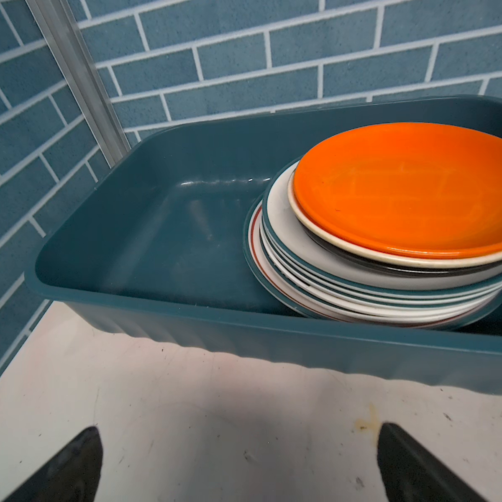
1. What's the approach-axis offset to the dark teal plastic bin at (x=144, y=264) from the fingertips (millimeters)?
206mm.
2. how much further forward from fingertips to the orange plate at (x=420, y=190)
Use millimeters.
139mm.
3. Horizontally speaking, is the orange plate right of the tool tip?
Yep.
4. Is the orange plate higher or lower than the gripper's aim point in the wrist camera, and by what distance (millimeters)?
Up by 48mm.
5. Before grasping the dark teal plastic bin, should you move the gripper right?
Nope.
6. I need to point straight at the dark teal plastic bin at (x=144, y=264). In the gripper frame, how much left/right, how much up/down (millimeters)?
Left by 94mm and down by 35mm.
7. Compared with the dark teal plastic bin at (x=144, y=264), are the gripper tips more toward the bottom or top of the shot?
Bottom.
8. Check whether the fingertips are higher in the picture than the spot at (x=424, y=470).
Yep.
